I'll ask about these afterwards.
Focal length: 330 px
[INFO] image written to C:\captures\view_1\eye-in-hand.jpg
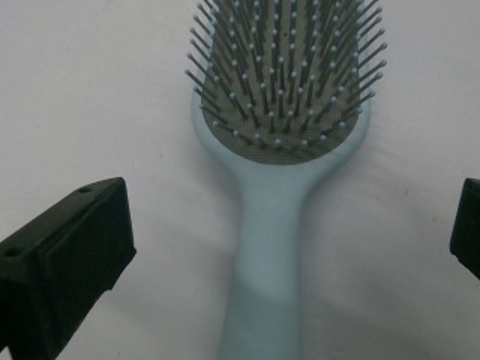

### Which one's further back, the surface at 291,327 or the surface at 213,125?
the surface at 213,125

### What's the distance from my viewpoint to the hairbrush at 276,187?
approximately 11.6 cm

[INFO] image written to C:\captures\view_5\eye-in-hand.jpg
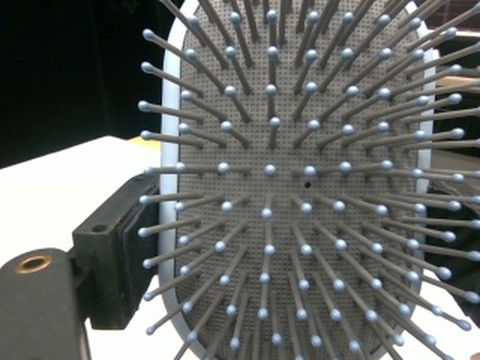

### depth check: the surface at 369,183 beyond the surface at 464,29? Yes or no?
no

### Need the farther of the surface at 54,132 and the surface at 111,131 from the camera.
the surface at 111,131

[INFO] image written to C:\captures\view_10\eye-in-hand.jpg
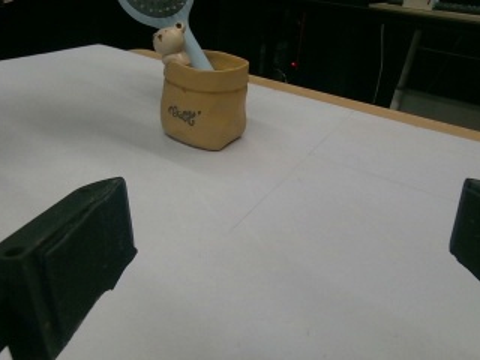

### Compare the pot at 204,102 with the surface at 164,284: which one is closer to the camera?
the surface at 164,284

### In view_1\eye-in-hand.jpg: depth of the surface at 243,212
approximately 11.6 cm

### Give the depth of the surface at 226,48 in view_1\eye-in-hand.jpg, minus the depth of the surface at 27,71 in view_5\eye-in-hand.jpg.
-96.2 cm

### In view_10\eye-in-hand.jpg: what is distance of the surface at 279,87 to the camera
approximately 52.2 cm

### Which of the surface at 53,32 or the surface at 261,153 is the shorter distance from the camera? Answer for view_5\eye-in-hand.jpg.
the surface at 261,153

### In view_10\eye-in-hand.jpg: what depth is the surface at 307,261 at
approximately 20.1 cm

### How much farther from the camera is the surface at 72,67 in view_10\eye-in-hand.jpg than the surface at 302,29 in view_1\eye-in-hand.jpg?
39.6 cm

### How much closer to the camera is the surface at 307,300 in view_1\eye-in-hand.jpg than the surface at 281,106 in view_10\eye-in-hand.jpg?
31.0 cm

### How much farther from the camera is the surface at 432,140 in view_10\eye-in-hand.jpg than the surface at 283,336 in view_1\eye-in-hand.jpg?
25.6 cm

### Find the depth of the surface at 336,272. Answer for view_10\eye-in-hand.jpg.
approximately 19.4 cm

